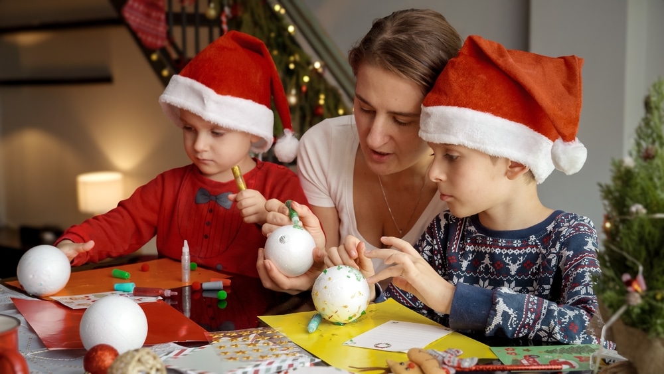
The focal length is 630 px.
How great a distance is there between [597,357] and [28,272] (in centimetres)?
106

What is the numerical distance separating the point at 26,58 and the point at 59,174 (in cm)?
103

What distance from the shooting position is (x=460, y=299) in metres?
1.11

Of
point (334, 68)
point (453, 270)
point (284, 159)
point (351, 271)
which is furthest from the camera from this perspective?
point (334, 68)

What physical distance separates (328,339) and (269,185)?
2.55 ft

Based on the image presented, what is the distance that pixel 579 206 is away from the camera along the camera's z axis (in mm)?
3121

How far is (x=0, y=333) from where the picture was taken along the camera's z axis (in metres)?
0.75

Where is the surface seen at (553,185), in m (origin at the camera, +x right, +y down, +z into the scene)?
(1.12, -0.01, 3.17)

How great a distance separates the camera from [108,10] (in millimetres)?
4859

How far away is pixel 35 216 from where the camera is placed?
18.4ft

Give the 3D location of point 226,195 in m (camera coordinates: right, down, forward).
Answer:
(-0.29, 0.02, 1.73)

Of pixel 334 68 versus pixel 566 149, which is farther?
pixel 334 68

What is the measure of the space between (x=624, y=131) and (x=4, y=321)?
9.25 ft

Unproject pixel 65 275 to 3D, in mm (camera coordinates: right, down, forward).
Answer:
(-549, 182, 1289)

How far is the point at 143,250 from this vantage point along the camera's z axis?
4.93 meters

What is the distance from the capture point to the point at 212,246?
1693mm

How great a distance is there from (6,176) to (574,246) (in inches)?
226

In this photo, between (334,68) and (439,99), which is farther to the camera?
(334,68)

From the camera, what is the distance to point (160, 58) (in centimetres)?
349

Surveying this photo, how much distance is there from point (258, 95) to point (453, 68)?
0.65 metres

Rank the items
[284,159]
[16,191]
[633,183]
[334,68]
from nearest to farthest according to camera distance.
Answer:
[633,183] → [284,159] → [334,68] → [16,191]

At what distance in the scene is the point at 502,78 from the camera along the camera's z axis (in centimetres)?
121

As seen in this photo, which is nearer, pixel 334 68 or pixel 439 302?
pixel 439 302
